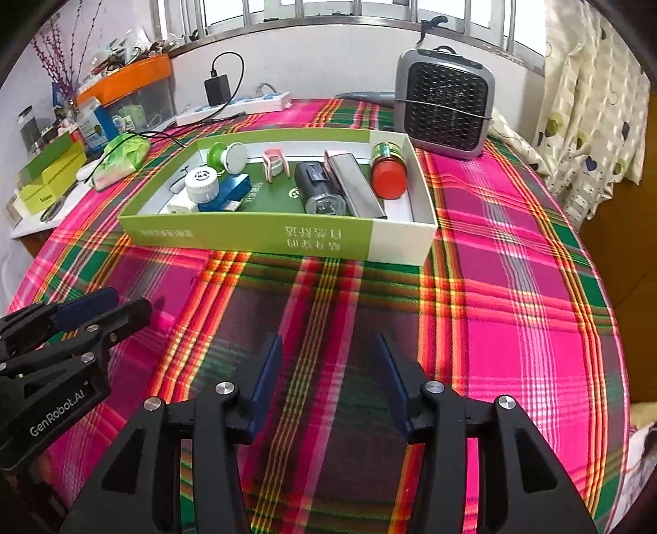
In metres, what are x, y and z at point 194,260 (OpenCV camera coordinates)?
(-0.096, -0.011, 0.166)

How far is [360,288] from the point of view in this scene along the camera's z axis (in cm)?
14.7

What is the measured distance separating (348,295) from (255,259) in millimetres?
66

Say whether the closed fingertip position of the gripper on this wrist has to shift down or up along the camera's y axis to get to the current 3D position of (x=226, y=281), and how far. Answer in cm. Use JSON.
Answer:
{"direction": "up", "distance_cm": 3.3}

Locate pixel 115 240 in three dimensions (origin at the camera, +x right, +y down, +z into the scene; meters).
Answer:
(-0.214, -0.036, 0.188)

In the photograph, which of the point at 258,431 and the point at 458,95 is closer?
the point at 258,431

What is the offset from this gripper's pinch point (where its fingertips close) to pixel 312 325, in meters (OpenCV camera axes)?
(-0.009, -0.010, 0.005)

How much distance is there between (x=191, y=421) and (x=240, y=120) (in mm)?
462

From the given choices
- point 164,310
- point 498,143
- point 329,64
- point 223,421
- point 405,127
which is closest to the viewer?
point 223,421

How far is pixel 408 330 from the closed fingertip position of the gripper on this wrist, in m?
0.04

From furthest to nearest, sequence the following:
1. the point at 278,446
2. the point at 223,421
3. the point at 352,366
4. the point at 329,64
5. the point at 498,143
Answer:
the point at 329,64
the point at 498,143
the point at 352,366
the point at 278,446
the point at 223,421

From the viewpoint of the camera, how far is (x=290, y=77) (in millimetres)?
494

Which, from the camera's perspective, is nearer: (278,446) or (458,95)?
(278,446)

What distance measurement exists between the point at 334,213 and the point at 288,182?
0.07 metres

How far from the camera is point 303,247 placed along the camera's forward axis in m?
0.16

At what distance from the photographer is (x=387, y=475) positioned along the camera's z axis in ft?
0.28

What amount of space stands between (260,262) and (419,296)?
10.3 centimetres

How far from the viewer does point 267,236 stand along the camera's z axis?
15.1 cm

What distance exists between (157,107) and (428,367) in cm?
80.0

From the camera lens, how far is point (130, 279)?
0.16 meters

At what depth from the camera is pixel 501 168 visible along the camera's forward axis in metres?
0.26

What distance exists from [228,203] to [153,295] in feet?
0.30

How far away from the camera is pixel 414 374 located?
0.269 feet

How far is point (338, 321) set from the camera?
13.5cm

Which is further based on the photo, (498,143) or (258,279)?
(498,143)

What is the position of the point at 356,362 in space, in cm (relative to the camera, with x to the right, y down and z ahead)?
(1.5, 4.3, 12.1)

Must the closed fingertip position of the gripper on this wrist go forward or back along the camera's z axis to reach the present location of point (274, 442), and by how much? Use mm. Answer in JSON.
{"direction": "back", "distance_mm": 33}
